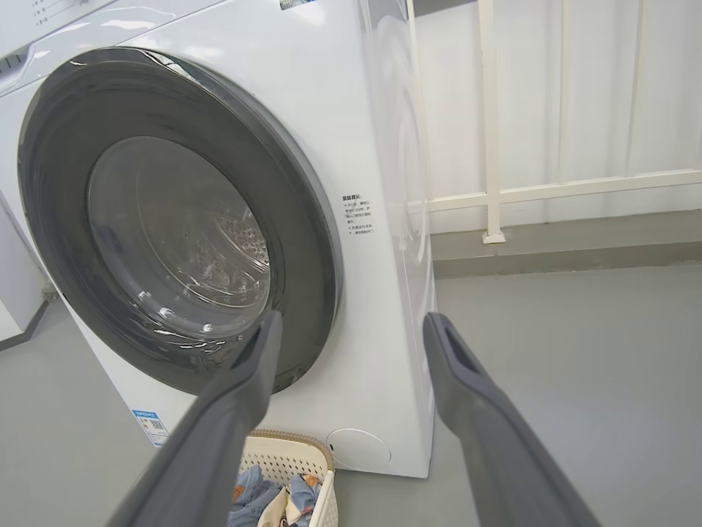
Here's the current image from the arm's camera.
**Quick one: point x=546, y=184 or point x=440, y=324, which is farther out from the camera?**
point x=546, y=184

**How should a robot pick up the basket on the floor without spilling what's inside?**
Grip it firmly by the rim and lift it slowly while keeping it level.

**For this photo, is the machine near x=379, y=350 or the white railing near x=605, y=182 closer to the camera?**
machine

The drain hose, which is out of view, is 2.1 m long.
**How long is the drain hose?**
2.1 m

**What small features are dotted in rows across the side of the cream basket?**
Holes

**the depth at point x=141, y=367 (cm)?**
54

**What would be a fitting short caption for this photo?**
Front-loading washer with laundry basket

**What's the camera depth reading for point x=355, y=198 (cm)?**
37

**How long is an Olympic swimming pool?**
50 metres

